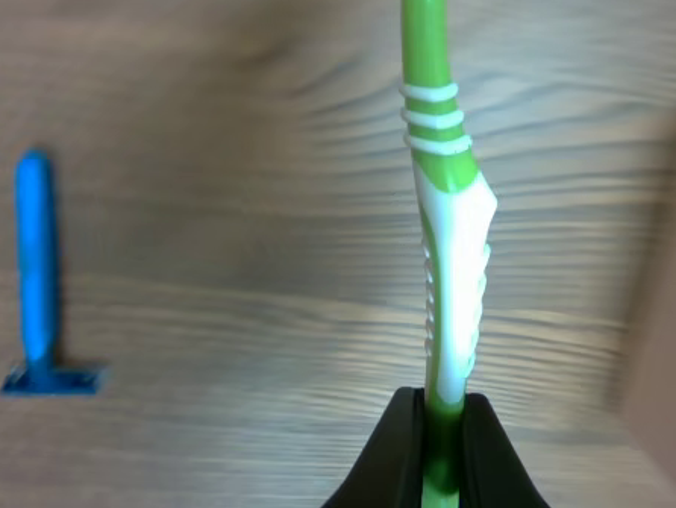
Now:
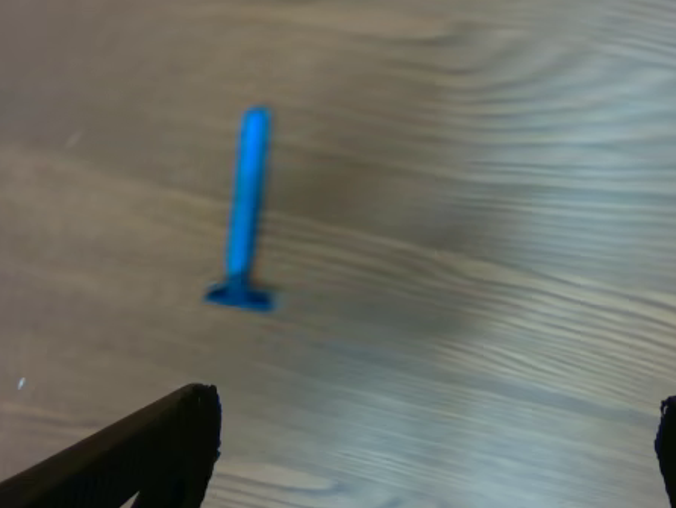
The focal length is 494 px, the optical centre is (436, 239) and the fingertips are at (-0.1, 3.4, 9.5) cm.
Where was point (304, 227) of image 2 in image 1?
[120, 289]
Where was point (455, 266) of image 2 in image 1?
[312, 310]
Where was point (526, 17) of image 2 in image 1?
[358, 28]
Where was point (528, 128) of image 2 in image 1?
[376, 152]
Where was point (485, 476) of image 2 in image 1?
out of view
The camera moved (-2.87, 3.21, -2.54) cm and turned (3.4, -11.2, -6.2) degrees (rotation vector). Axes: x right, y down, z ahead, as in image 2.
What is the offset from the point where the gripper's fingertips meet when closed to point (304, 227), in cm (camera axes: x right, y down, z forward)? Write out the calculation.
Same point in image 1: (120, 289)
Lens distortion: small
Without the rotation = (120, 289) rotated by (-3.4, 11.2, 6.2) degrees = (236, 286)
Shift in x = 236 - 304 = -68 px
Pixels from centre = 236 - 436 = -200 px
Depth = (focal length * move right - pixels from centre * move ahead) / shift = (494 * (-2.87) - (-200) * (-2.54)) / (-68) = (-1417.78 - 508) / (-68) = -1925.78 / (-68) = 28.3 cm
Right of the camera = (x - centre x) * depth / focal length = (304 - 436) * 28.3 / 494 = -7.6 cm
Down from the camera = (y - centre y) * depth / focal length = (227 - 239) * 28.3 / 494 = -0.7 cm
From the fingertips = (right, down, depth) - fingertips = (-7.6, -0.7, 28.3) - (-0.1, 3.4, 9.5) = (-7.5, -4.1, 18.8) cm
Would closing now pinch that exact spot? no
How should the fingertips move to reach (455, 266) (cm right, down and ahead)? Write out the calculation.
Same point in image 1: (312, 310)
Lens distortion: small
Without the rotation = (312, 310) rotated by (-3.4, 11.2, 6.2) degrees = (402, 329)
Shift in y = 329 - 266 = 63 px
Pixels from centre = 329 - 239 = 90 px
Depth = (focal length * move down - pixels from centre * move ahead) / shift = (494 * 3.21 - 90 * (-2.54)) / 63 = (1585.74 - (-228.6)) / 63 = 1814.34 / 63 = 28.8 cm
Right of the camera = (x - centre x) * depth / focal length = (455 - 436) * 28.8 / 494 = 1.1 cm
Down from the camera = (y - centre y) * depth / focal length = (266 - 239) * 28.8 / 494 = 1.6 cm
From the fingertips = (right, down, depth) - fingertips = (1.1, 1.6, 28.8) - (-0.1, 3.4, 9.5) = (1.2, -1.8, 19.3) cm
Would closing now pinch that exact spot? no
